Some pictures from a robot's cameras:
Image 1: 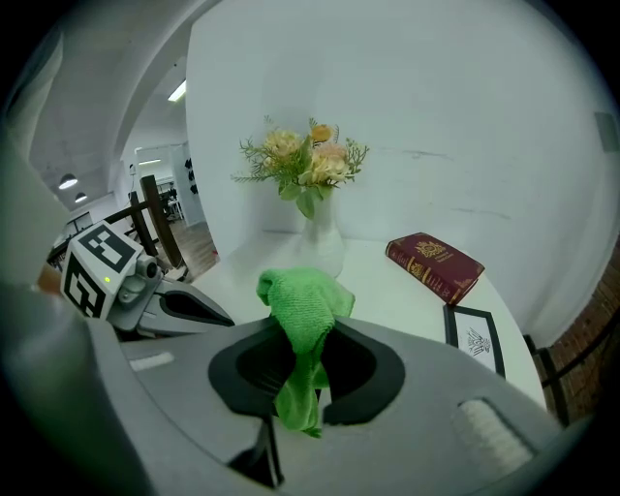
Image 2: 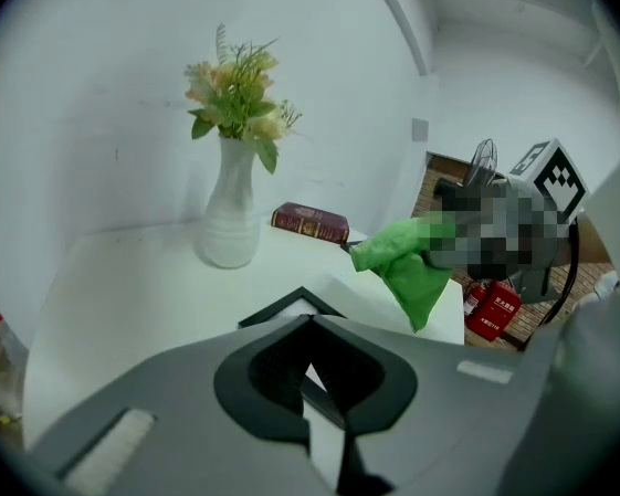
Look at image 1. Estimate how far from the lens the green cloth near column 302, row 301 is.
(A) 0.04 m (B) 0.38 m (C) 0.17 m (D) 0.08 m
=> (D) 0.08 m
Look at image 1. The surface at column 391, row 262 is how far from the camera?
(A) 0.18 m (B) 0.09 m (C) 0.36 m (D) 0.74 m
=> (C) 0.36 m
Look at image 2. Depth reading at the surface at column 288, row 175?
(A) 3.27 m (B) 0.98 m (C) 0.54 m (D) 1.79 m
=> (C) 0.54 m
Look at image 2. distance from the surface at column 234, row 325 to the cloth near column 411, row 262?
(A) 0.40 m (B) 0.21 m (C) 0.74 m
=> (B) 0.21 m
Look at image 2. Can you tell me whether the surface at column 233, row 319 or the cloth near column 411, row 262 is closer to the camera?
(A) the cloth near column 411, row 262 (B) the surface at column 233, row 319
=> (A) the cloth near column 411, row 262
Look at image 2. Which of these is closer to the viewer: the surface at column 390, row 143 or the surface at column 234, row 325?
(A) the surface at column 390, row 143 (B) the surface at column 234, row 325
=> (B) the surface at column 234, row 325
